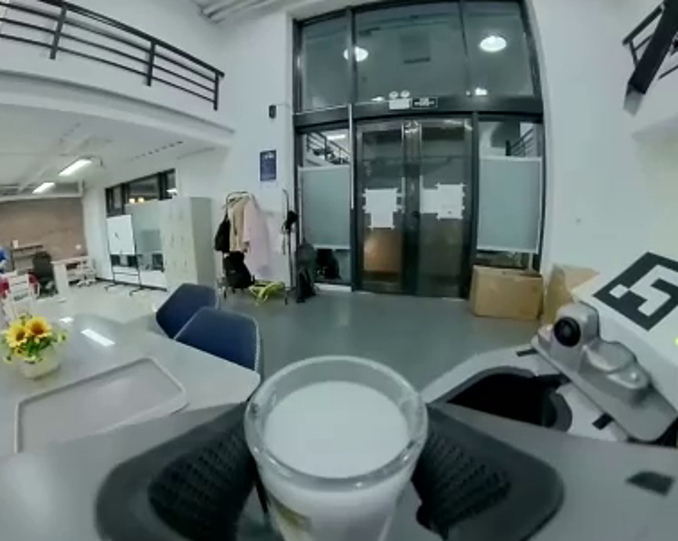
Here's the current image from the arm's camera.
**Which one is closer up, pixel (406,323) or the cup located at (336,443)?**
The cup located at (336,443)

